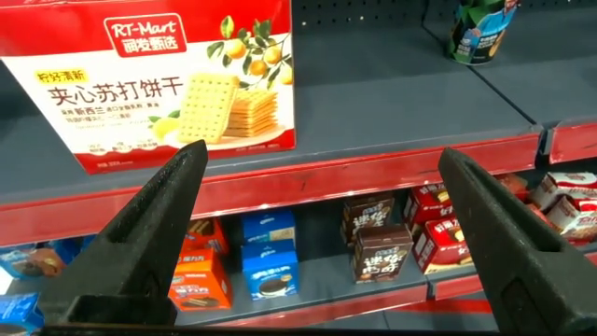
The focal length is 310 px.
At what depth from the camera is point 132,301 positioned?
69mm

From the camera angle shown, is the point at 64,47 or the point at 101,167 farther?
the point at 101,167

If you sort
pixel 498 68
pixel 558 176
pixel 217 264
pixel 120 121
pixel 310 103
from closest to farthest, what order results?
pixel 120 121, pixel 310 103, pixel 498 68, pixel 217 264, pixel 558 176

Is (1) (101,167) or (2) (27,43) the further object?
(1) (101,167)

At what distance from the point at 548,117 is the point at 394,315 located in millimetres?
772

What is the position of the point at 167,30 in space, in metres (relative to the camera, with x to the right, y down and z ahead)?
(-0.089, -0.099, 0.217)

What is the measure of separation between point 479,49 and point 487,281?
0.423m

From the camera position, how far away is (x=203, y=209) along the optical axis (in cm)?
31.0

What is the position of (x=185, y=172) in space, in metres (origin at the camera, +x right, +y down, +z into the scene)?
(-0.037, 0.000, 0.106)

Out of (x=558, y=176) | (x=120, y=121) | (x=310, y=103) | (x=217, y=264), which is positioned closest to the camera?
(x=120, y=121)

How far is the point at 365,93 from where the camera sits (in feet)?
1.270

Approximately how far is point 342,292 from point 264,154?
1.433ft

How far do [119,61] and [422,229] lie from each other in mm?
618

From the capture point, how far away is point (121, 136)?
0.273m

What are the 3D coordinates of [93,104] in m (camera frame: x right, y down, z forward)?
(-0.160, -0.054, 0.248)

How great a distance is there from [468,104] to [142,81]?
0.351 m

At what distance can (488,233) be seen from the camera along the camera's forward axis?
9.3 cm

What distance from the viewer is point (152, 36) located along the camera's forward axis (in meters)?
0.219

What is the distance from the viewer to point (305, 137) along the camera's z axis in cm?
32.8

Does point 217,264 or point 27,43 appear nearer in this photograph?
point 27,43

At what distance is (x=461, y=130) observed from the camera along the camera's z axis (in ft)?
1.112

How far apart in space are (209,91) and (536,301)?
0.240 metres

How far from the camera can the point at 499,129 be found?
34.1cm
